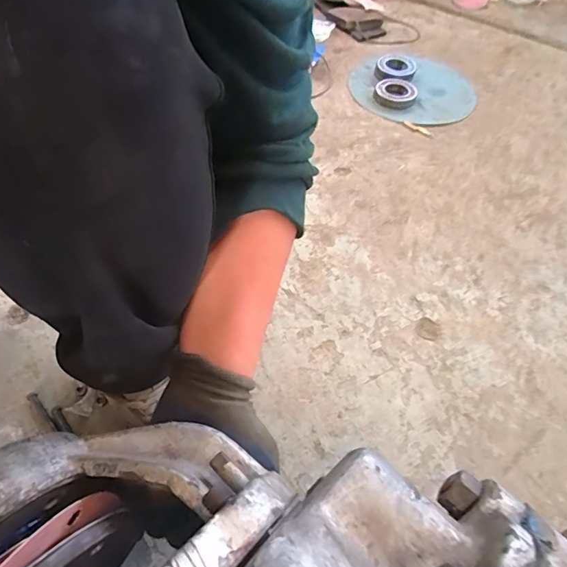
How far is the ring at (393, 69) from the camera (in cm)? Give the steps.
Edges: (375, 67), (416, 68)
Actual size: about 10.5 cm
Size in pixels = sqrt((416 - 375)^2 + (68 - 67)^2) = 41 px
Focal length: about 430 px
Depth = focal length * actual size / size in pixels = 430 * 10.5 / 41 = 110.1 cm
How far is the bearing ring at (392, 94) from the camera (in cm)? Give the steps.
Edges: (373, 94), (418, 94)
Actual size: about 10.7 cm
Size in pixels = 418 - 373 = 45 px
Depth = focal length * actual size / size in pixels = 430 * 10.7 / 45 = 102.2 cm
